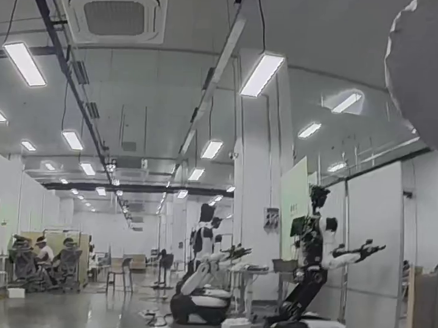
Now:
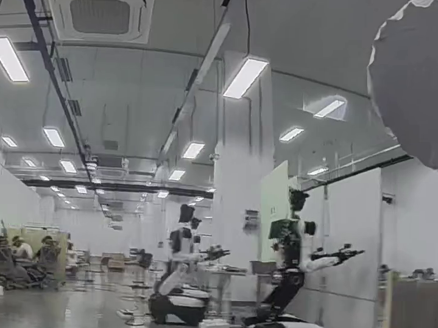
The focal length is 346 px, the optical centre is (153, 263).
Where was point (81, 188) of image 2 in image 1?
[101, 190]
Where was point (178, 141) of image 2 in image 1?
[197, 140]
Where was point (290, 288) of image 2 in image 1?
[312, 286]
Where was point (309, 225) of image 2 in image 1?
[331, 222]
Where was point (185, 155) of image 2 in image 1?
[204, 155]
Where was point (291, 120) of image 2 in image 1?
[309, 116]
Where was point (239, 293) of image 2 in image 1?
[261, 292]
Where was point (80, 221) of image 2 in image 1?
[101, 223]
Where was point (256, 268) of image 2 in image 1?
[277, 267]
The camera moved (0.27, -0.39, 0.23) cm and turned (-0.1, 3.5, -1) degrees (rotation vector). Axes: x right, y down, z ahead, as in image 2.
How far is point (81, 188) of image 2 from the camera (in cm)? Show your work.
Same point in image 1: (101, 190)
Lens distortion: small
Corrected for the turn = (101, 190) rotated by (0.1, -3.5, 1) degrees = (80, 187)
Shift in x = 80 - 81 = -1 px, too small to triangulate
Estimated depth ≈ 831.1 cm
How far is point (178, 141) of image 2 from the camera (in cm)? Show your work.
Same point in image 1: (197, 140)
Lens distortion: too large to triangulate
Estimated depth ≈ 861.7 cm
